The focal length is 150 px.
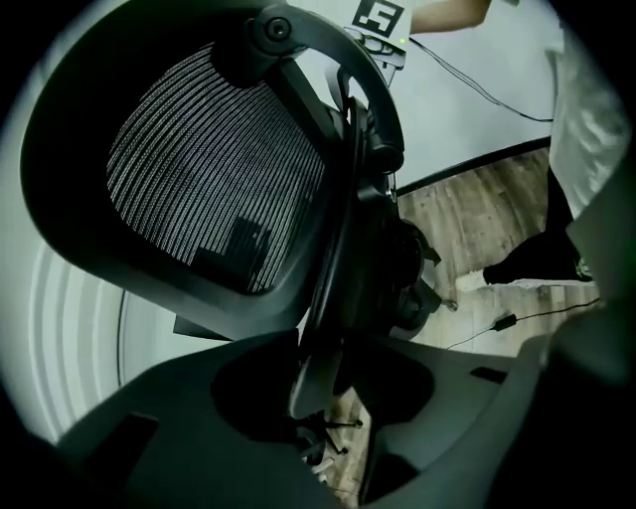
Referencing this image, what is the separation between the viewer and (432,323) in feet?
2.38

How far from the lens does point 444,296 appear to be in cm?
72.3

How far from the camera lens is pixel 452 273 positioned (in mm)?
725

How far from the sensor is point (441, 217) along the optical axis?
84.9cm

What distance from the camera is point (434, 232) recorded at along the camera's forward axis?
34.16 inches

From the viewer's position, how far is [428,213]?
0.92 m

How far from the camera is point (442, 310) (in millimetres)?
708

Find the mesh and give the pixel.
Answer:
[215,168]
